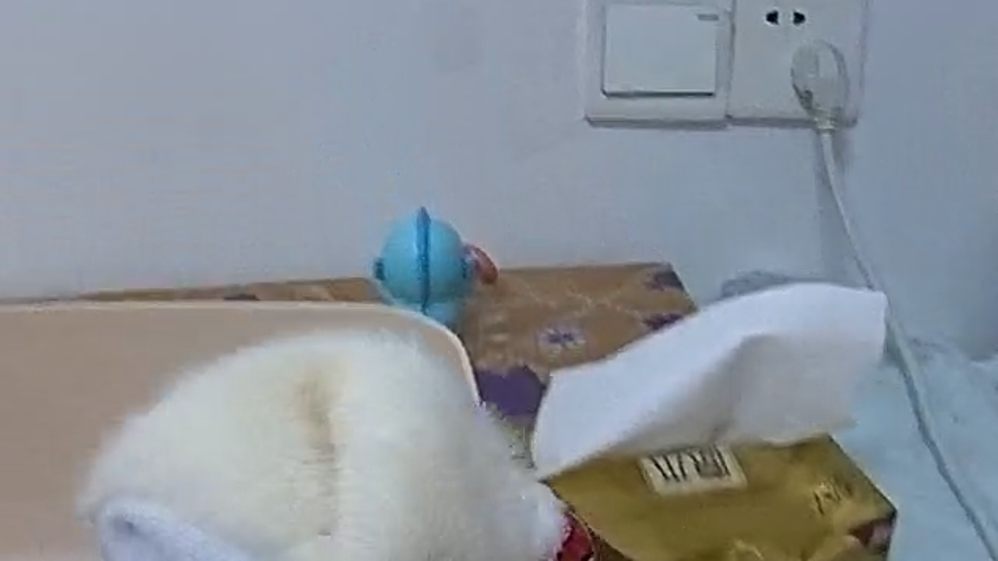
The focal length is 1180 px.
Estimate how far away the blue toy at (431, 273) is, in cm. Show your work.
Real span ≈ 5.3 cm
Opposite edges: (387, 236), (466, 302)
Span in the image = sqrt((466 - 387)^2 + (302 - 236)^2) = 103 px
Distance from the camera = focal length * real span / span in the image = 1180 * 5.3 / 103 = 60.7 cm
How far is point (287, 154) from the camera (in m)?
0.66
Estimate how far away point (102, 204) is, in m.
0.68
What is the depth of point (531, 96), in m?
0.65
